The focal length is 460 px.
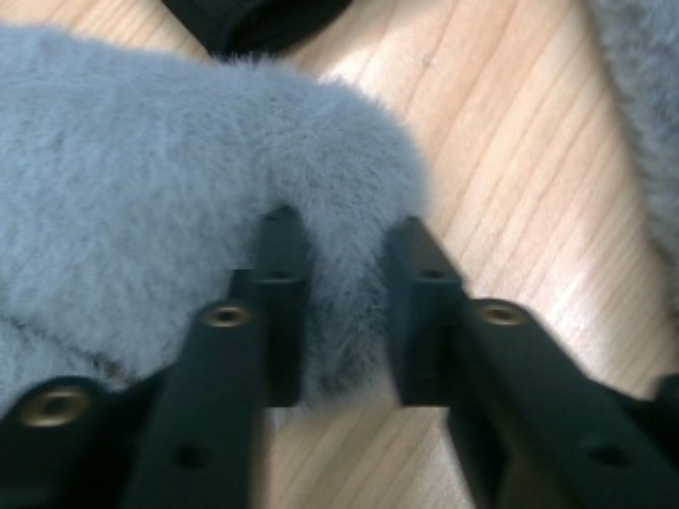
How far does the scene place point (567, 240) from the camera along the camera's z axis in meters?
0.119

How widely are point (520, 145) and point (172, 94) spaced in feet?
0.300

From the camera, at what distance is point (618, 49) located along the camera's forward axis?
5.13 inches

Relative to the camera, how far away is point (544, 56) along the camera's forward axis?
0.433ft

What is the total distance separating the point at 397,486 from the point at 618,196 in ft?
0.295

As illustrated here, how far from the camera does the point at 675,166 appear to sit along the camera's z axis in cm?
11.4

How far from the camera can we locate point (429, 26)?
0.443 ft

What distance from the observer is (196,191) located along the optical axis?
0.105m

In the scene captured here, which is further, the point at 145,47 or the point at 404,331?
the point at 145,47

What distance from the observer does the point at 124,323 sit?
10.2 cm

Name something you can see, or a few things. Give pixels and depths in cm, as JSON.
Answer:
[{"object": "grey mitten", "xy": [66, 200], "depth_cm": 10.6}]

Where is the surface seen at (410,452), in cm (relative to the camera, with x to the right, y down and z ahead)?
(1.6, 4.6, 10.7)

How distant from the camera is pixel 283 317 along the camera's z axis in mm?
79

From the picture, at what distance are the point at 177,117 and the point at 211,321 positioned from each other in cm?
6.2

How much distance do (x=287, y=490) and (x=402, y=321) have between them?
0.053 m

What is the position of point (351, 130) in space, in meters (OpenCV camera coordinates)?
(0.002, -0.029, 0.107)

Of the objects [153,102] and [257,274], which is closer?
[257,274]

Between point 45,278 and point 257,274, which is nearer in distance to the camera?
point 257,274
